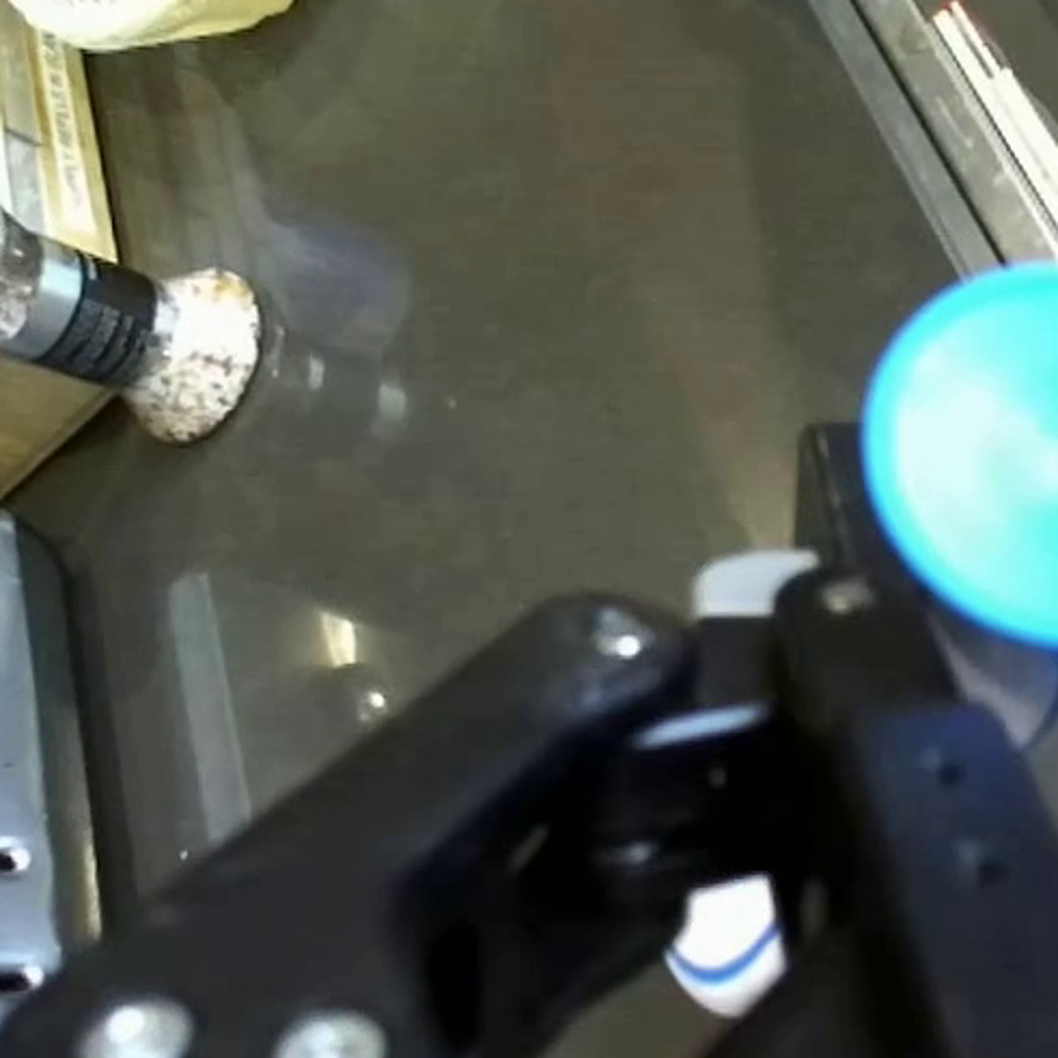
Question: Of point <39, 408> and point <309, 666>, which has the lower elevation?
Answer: Point <309, 666>

